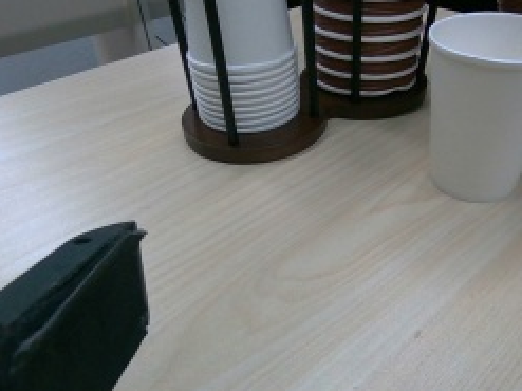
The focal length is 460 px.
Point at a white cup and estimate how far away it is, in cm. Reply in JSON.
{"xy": [478, 159], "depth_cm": 25.2}
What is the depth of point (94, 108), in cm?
37.6
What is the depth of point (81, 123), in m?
0.355
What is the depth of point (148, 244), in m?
0.247
